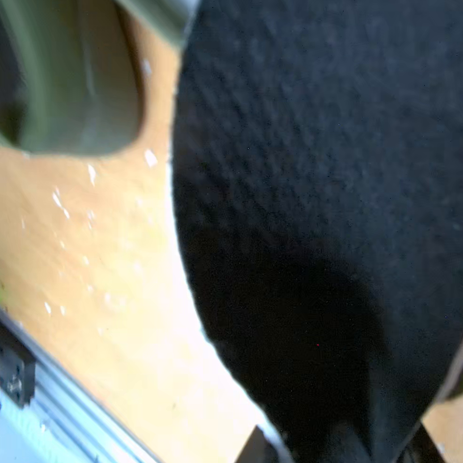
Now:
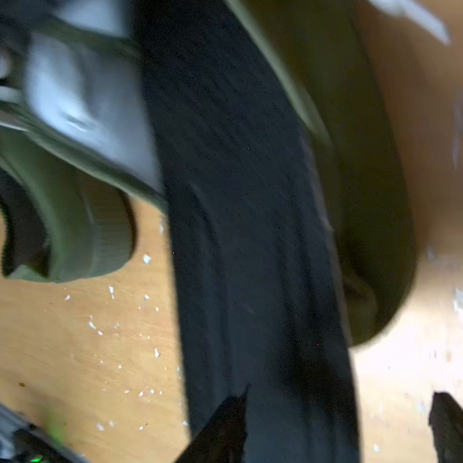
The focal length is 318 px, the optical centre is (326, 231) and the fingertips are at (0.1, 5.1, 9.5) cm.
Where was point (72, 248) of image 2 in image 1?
[58, 117]
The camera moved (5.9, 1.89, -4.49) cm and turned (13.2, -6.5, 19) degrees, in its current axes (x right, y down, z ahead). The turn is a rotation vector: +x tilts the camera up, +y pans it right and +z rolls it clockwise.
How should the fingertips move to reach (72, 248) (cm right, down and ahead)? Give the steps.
Match in image 1: (58, 117)
Lens distortion: small
With the camera's turn undone = (58, 117) rotated by (-13.2, 6.5, -19) degrees = (111, 276)
Disparity in x = 111 - 72 = 39 px
Pixels from centre = 111 - 326 = -215 px
Depth = (focal length * move right - pixels from centre * move ahead) / disparity = (318 * 5.9 - (-215) * (-4.49)) / 39 = (1876.2 - 965.35) / 39 = 910.85 / 39 = 23.4 cm
Right of the camera ~ -18.8 cm
Down from the camera ~ 1.1 cm
Offset = (right, down, depth) - fingertips = (-18.8, 1.1, 23.4) - (0.1, 5.1, 9.5) = (-18.9, -4.0, 13.9) cm
Between the fingers? no
